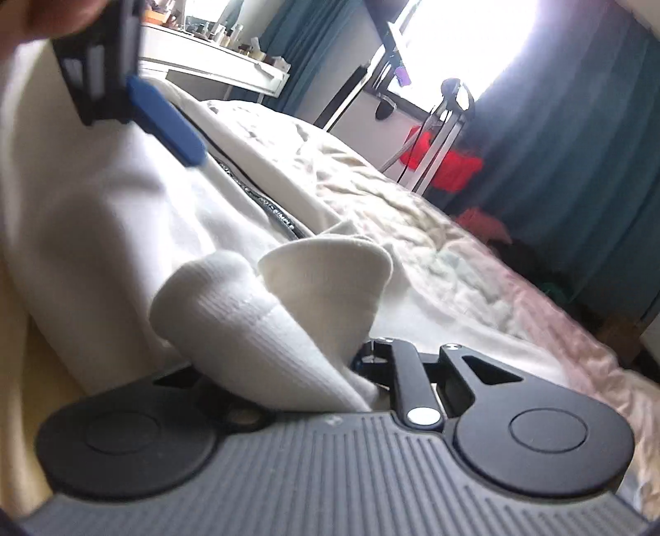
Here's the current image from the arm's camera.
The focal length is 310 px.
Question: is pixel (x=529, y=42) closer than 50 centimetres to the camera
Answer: Nope

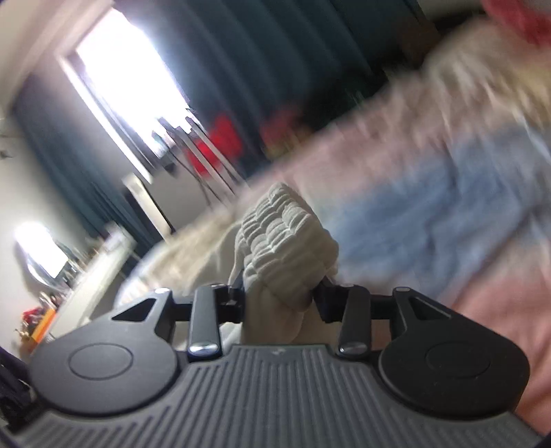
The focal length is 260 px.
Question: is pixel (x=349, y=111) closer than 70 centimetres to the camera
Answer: Nope

